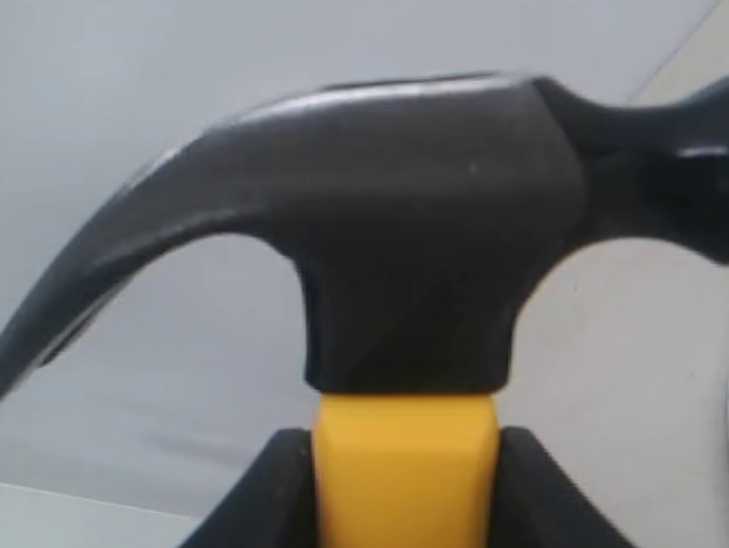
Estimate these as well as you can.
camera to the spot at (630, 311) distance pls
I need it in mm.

484

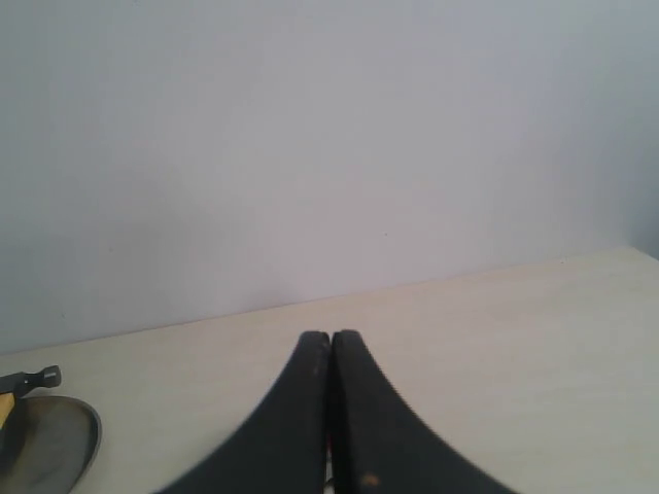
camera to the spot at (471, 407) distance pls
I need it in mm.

446

